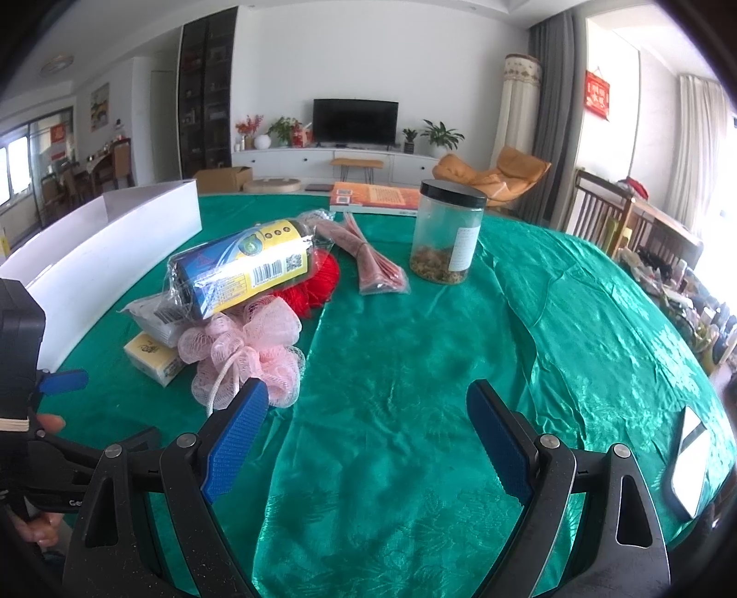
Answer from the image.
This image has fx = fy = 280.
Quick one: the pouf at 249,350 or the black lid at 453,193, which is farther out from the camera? black lid
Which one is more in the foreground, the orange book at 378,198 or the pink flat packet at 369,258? pink flat packet
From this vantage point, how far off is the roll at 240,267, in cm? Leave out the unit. 18.2
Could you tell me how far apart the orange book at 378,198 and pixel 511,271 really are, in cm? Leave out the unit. 31.1
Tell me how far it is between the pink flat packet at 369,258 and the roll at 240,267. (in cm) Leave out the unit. 17.8
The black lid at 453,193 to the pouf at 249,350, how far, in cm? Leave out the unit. 26.1
